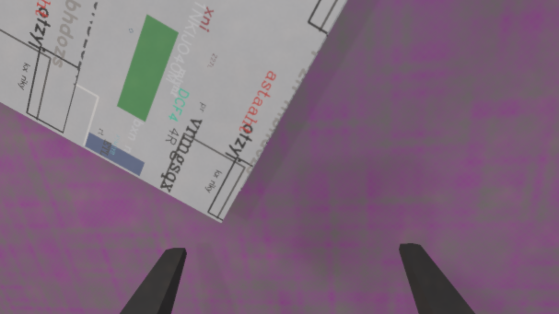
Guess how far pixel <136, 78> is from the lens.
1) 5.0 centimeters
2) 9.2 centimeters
2)
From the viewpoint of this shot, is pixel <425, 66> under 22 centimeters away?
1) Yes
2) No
1)
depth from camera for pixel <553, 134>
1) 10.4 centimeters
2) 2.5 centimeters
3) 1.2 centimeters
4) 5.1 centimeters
1)
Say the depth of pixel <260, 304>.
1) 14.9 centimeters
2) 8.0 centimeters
1)
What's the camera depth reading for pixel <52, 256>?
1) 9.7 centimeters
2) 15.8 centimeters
2)
